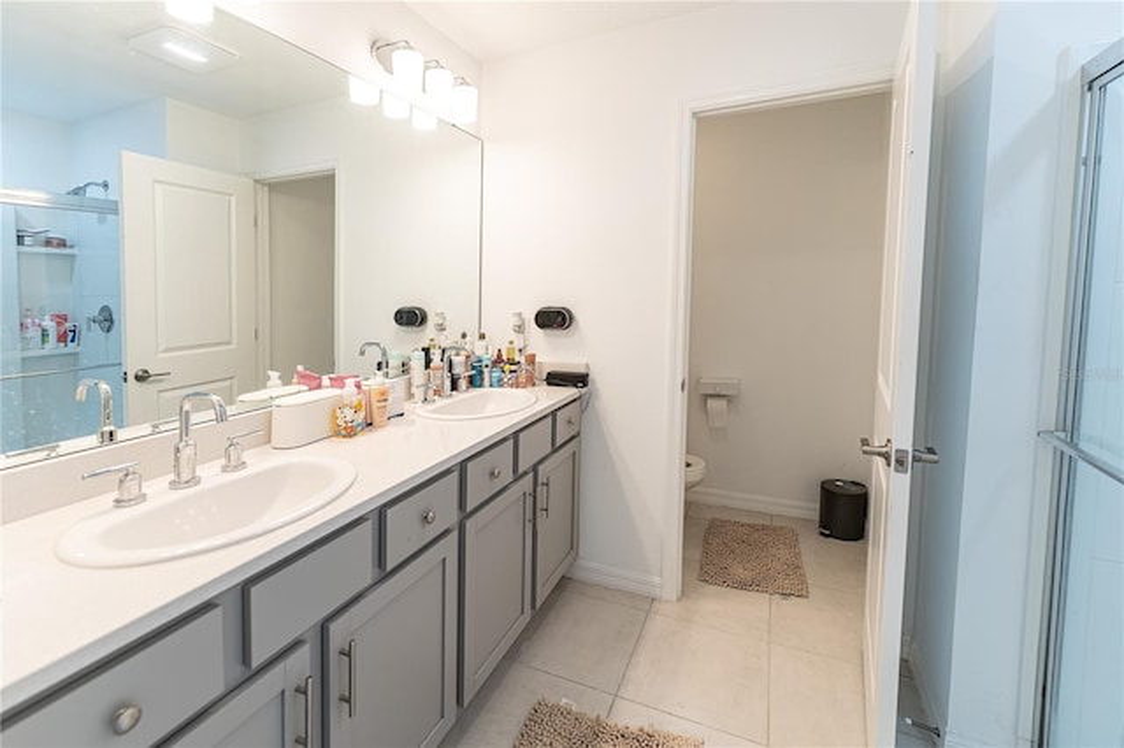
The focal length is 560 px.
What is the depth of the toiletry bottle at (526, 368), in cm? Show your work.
Edge pixels: (527, 352), (526, 387)
Real size ≈ 15.1 cm
Apparent size = √((527 − 526)² + (387 − 352)²) = 35 px
Distance from the camera = focal length × real size / apparent size = 560 × 15.1 / 35 = 241.6 cm
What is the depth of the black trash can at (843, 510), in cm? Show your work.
Edge pixels: (844, 479), (844, 541)
Real size ≈ 32.2 cm
Apparent size = 541 − 479 = 62 px
Distance from the camera = focal length × real size / apparent size = 560 × 32.2 / 62 = 290.8 cm
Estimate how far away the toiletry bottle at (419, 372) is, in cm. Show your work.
Edge pixels: (418, 348), (418, 402)
Real size ≈ 20.0 cm
Apparent size = 402 − 348 = 54 px
Distance from the camera = focal length × real size / apparent size = 560 × 20.0 / 54 = 207.4 cm
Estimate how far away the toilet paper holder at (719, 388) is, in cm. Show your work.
Edge pixels: (698, 386), (740, 387)
Real size ≈ 24.8 cm
Apparent size = √((740 − 698)² + (387 − 386)²) = 42 px
Distance from the camera = focal length × real size / apparent size = 560 × 24.8 / 42 = 330.7 cm
